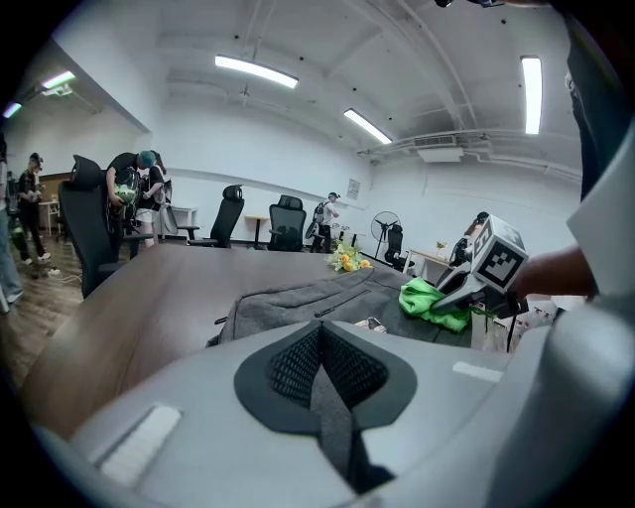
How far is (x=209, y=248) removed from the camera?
55.1 cm

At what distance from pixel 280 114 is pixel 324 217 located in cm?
260.6

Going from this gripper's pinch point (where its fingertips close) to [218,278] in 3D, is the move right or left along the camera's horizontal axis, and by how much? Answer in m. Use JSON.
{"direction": "left", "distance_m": 0.288}

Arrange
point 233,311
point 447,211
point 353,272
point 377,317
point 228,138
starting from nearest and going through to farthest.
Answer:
point 233,311 < point 377,317 < point 353,272 < point 228,138 < point 447,211

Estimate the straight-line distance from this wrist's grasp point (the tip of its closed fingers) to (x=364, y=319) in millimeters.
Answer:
192

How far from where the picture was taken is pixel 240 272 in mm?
432

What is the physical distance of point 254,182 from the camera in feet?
9.66

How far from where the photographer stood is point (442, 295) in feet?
0.80

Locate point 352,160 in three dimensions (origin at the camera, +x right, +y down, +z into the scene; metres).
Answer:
(0.958, -2.595, 3.905)

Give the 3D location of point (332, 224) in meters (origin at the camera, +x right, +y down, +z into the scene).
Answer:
(0.339, -0.640, 3.767)

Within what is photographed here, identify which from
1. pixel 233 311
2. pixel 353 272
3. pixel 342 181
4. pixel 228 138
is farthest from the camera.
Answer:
pixel 342 181

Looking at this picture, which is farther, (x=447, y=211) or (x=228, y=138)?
(x=447, y=211)

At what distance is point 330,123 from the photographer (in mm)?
2862

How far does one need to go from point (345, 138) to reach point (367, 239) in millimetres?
2956

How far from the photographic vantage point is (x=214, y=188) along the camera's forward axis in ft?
8.46

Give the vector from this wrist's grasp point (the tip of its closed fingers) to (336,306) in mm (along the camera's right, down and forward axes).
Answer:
(27, 61, 180)

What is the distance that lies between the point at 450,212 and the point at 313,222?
323.8 centimetres

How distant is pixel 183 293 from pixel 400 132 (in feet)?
14.36

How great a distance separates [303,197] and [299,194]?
13.1 centimetres

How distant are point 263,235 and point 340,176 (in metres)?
2.61

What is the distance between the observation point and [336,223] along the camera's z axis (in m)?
3.92

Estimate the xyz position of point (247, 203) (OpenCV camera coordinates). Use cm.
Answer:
(-157.7, -100.7, 302.3)

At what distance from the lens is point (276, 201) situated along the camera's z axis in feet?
10.92

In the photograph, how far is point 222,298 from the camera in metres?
0.29

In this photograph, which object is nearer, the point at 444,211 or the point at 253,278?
the point at 253,278

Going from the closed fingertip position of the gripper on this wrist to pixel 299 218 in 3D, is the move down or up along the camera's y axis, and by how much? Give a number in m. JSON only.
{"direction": "up", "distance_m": 0.475}
